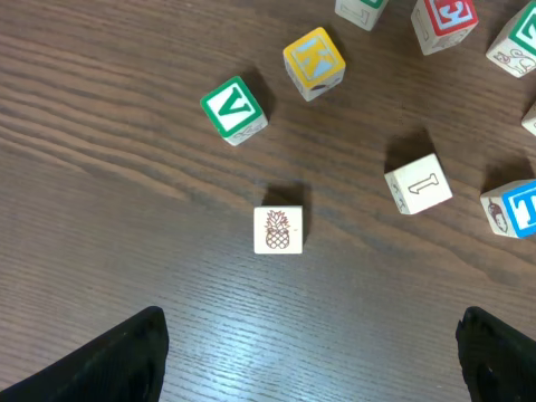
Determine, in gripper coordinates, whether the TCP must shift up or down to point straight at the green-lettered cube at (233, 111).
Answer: up
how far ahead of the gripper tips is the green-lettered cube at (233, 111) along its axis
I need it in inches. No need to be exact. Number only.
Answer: 6
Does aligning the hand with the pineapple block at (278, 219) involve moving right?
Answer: No
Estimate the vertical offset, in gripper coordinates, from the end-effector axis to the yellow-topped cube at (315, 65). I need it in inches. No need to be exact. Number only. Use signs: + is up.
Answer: 2
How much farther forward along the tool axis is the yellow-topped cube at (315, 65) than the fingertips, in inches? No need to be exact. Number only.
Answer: 7
